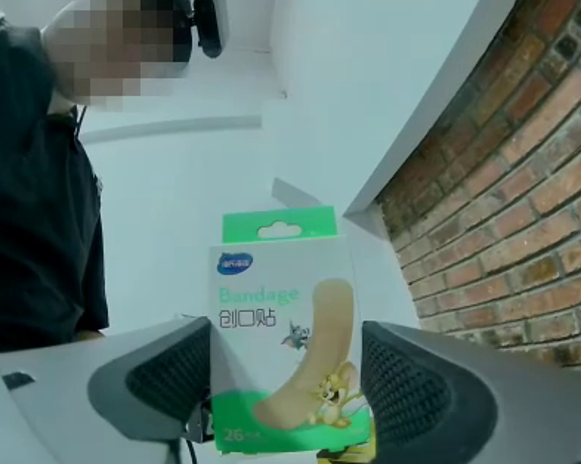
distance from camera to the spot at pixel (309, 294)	9.9 centimeters
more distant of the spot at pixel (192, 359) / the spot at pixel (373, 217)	the spot at pixel (373, 217)
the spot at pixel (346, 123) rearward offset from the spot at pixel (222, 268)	58.5 centimeters
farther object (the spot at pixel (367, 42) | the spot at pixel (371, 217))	the spot at pixel (371, 217)
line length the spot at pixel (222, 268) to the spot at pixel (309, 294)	4.2 centimeters
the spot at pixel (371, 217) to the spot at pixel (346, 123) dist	36.4 centimeters
